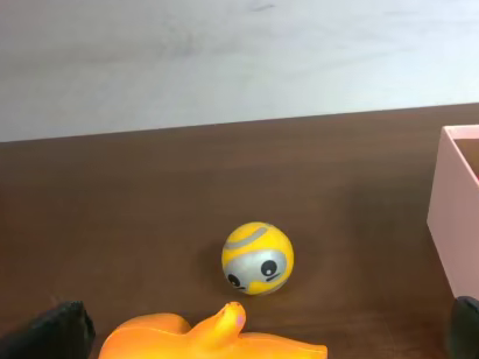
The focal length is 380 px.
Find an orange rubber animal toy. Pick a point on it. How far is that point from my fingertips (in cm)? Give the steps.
Where the fingertips would meet: pixel (267, 319), depth ≈ 9.5 cm
Orange rubber animal toy: pixel (208, 353), depth ≈ 20.3 cm
Ahead = object depth - fingertip depth = 20.3 - 9.5 = 10.8 cm
Right of the fingertips ≈ -3.3 cm
Down from the fingertips ≈ 5.7 cm
Distance = √(ahead² + right² + down²) = √(10.8² + (-3.3)² + 5.7²) = 12.6 cm
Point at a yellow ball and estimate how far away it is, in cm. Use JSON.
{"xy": [258, 258], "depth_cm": 29.3}
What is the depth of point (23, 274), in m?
0.376
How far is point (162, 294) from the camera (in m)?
0.332
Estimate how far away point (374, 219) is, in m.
0.379
